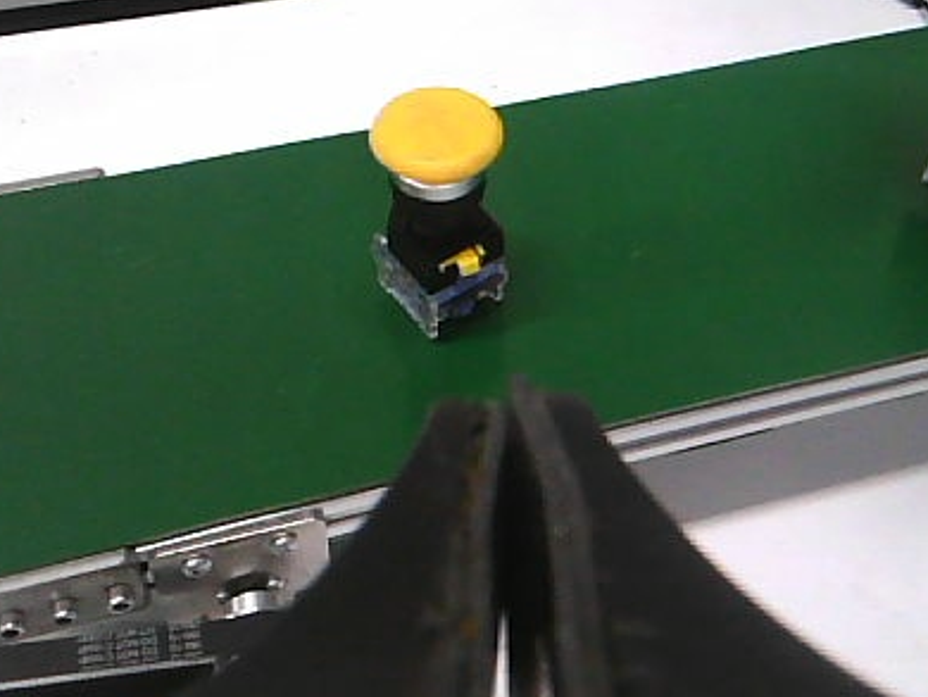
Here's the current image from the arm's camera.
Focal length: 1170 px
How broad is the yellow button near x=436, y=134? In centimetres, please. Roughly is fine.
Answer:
4 centimetres.
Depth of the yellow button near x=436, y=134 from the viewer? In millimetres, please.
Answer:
325 millimetres.
